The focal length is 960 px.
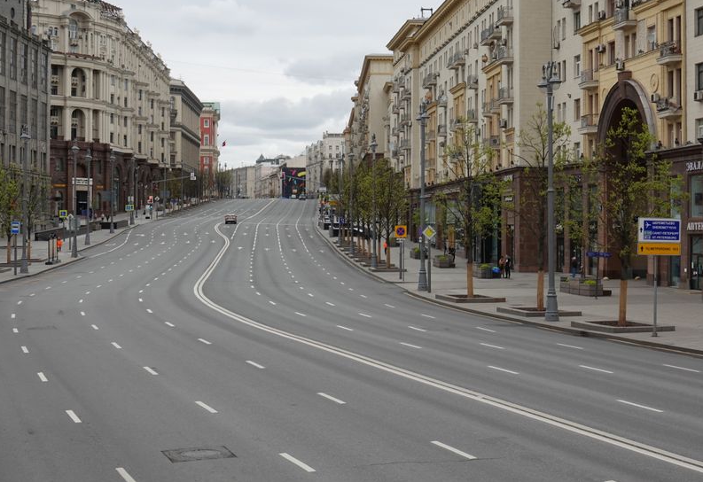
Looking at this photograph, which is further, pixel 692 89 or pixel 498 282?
pixel 498 282

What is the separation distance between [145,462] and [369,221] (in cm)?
6365

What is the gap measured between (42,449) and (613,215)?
23.4 meters

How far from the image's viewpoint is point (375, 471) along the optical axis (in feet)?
38.4

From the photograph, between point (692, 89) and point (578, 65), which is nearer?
point (692, 89)

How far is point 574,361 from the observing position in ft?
75.7

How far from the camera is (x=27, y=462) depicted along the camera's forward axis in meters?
12.3

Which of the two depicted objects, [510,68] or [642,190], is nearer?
[642,190]

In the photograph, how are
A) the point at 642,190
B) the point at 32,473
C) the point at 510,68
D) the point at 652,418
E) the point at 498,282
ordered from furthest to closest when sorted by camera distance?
the point at 510,68
the point at 498,282
the point at 642,190
the point at 652,418
the point at 32,473

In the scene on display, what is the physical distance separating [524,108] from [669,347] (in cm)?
4045

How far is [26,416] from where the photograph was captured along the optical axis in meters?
15.5

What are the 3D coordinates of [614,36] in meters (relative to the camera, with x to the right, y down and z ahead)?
(14.96, -11.61, 54.31)

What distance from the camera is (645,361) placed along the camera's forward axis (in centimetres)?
2360

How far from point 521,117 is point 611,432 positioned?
52335 mm

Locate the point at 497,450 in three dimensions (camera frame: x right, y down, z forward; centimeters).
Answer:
(199, 285, 1298)

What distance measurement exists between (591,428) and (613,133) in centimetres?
2615

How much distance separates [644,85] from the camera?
50.8 meters

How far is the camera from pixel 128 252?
79.9 meters

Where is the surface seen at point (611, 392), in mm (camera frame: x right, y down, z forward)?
(4929, 2885, 18144)

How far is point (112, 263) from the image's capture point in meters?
69.6

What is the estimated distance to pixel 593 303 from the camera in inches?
1649

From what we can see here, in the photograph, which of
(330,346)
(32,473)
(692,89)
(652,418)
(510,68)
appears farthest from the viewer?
(510,68)

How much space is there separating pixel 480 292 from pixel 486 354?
23794 millimetres
